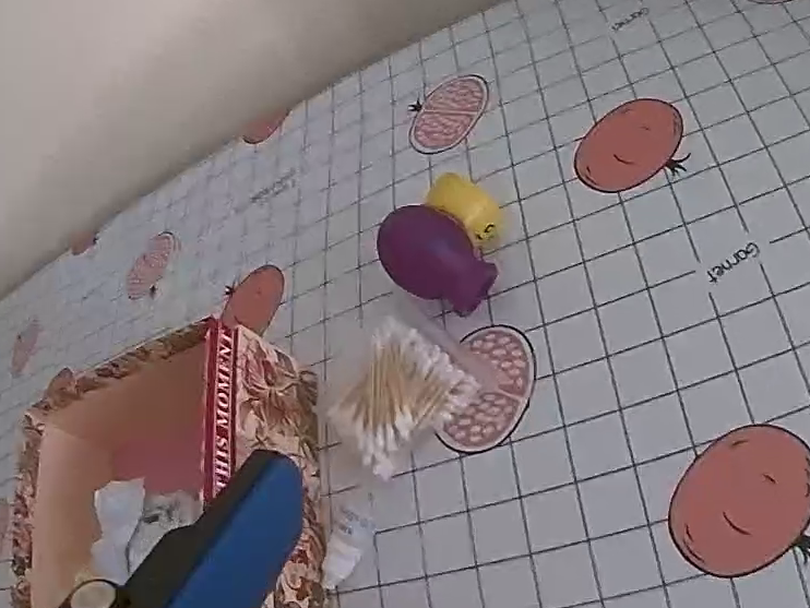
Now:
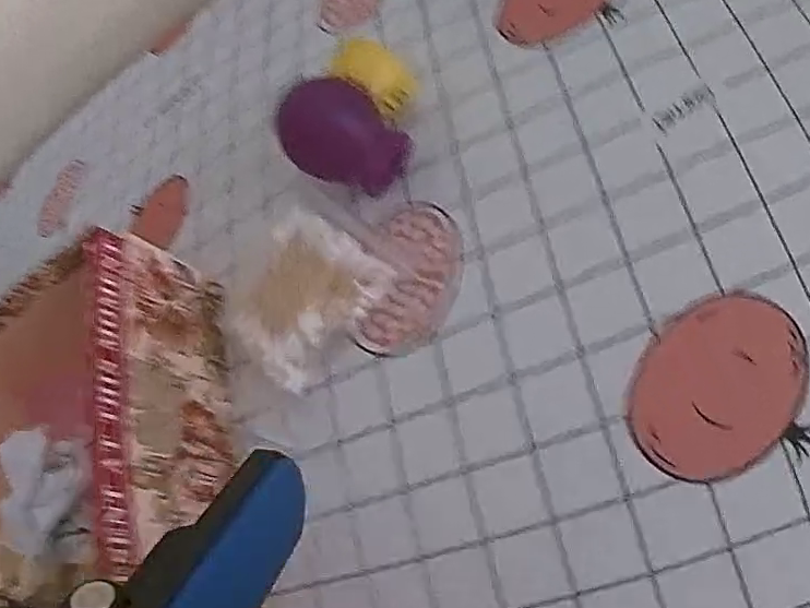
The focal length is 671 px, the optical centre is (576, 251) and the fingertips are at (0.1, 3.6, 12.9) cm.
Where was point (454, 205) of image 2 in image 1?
[532, 330]
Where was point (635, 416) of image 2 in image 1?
[674, 519]
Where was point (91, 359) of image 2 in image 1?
[207, 434]
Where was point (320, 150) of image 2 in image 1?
[417, 272]
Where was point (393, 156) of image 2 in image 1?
[483, 285]
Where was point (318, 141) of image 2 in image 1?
[415, 264]
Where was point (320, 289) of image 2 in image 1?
[414, 393]
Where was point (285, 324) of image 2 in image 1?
[381, 420]
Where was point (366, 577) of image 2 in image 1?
out of view
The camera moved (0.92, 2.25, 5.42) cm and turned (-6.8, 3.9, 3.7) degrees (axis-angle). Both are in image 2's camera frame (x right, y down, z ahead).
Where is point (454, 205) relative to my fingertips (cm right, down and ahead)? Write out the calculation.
In image 1: (532, 330)
Lens distortion: small
With the camera's turn undone = (532, 330) rotated by (6.8, -3.9, -3.7) degrees = (489, 254)
Shift in y = 254 − 205 = 49 px
Pixels from centre = 254 − 251 = 3 px
Depth = (focal length × move down − pixels from centre × move ahead) / shift = (671 × 2.25 − 3 × 5.42) / 49 = (1509.75 − 16.26) / 49 = 1493.49 / 49 = 30.5 cm
Right of the camera = (x − centre x) × depth / focal length = (454 − 576) × 30.5 / 671 = -5.5 cm
Down from the camera = (y − centre y) × depth / focal length = (205 − 251) × 30.5 / 671 = -2.1 cm
From the fingertips = (right, down, depth) − fingertips = (-5.5, -2.1, 30.5) − (0.1, 3.6, 12.9) = (-5.6, -5.7, 17.6) cm
Between the fingers? no
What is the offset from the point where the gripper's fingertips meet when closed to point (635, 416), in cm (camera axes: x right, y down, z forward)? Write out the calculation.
In image 1: (674, 519)
Lens distortion: too large to triangulate
Estimated depth ≈ 23.7 cm
Right of the camera ≈ 2.2 cm
Down from the camera ≈ 6.0 cm
From the fingertips = (right, down, depth) − fingertips = (2.2, 6.0, 23.7) − (0.1, 3.6, 12.9) = (2.1, 2.4, 10.8) cm
Between the fingers? no
